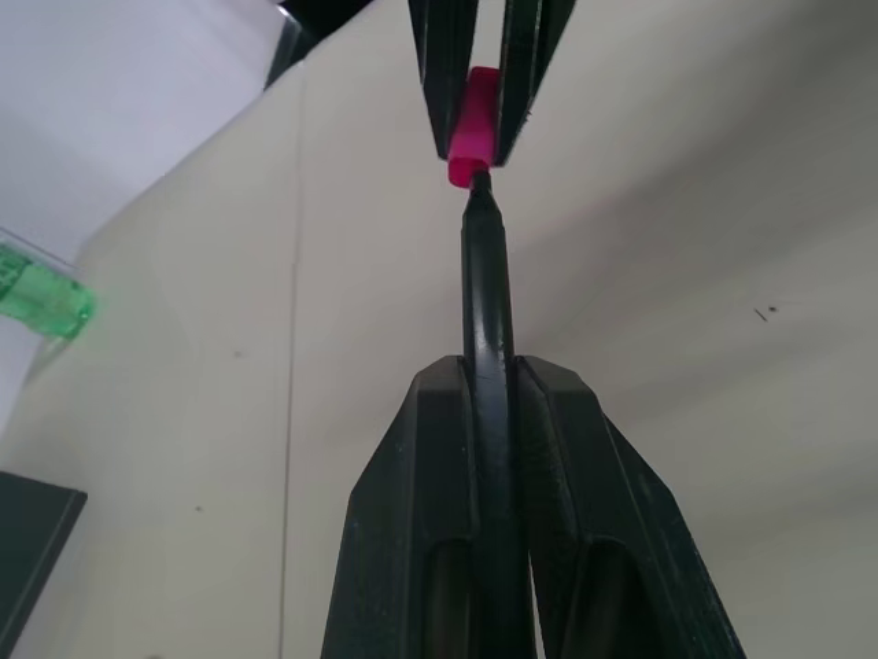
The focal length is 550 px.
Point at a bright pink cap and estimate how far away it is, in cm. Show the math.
Pixel: (471, 154)
Endpoints: (465, 186), (486, 68)
Apparent size = √((486 − 465)² + (186 − 68)²) = 120 px
Real size ≈ 2.5 cm
Depth = focal length × real size ÷ apparent size = 550 × 2.5 ÷ 120 = 11.5 cm
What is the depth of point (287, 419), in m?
0.29
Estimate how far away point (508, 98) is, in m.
0.11
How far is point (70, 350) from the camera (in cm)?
55.6
